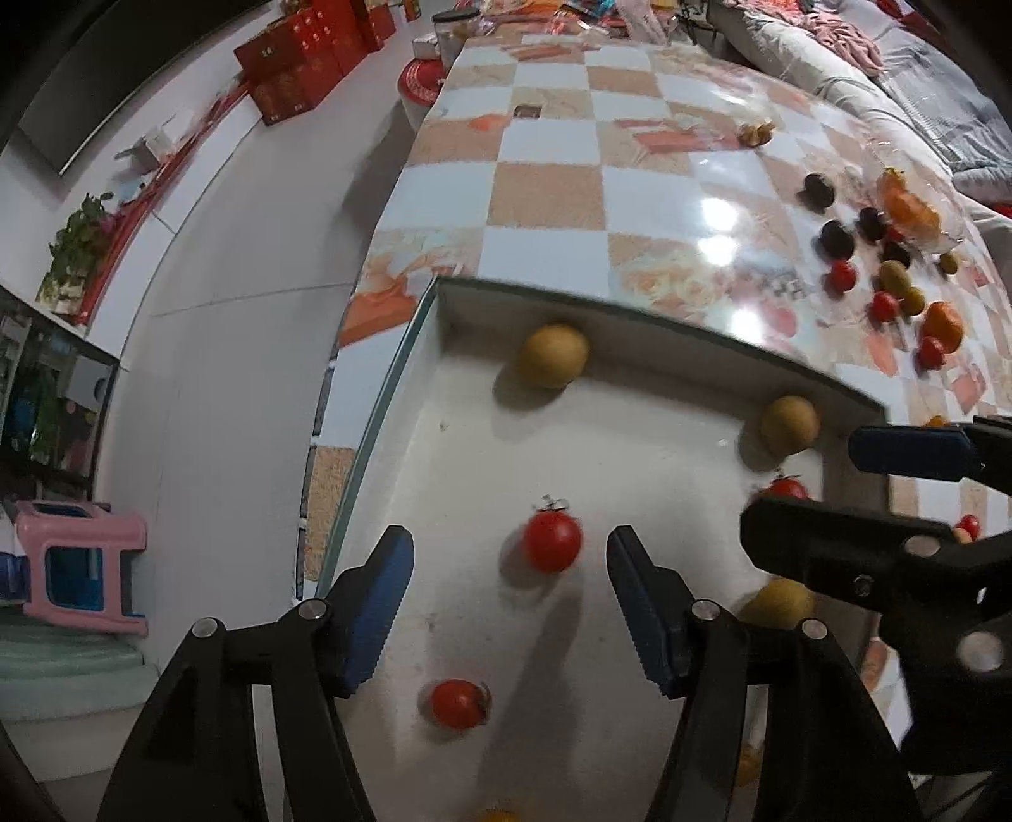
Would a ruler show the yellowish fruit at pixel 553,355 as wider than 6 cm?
No

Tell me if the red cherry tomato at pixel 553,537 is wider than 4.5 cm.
No

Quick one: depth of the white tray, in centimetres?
Approx. 15.2 cm

